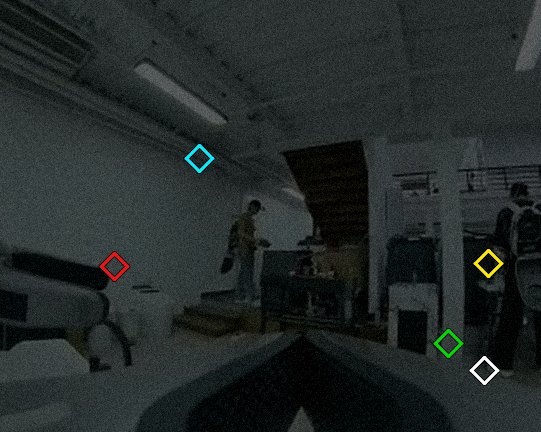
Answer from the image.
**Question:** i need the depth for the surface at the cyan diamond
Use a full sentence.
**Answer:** The camera is separated from the surface at the cyan diamond by 4.09 metres.

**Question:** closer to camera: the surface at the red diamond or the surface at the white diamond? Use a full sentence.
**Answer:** Comparing how far the surface at the red diamond and the surface at the white diamond are from the camera, the nearer is the surface at the white diamond.

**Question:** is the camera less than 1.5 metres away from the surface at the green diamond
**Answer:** no

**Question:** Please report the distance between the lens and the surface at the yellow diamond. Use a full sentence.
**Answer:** The camera sees the surface at the yellow diamond at a depth of 2.31 metres.

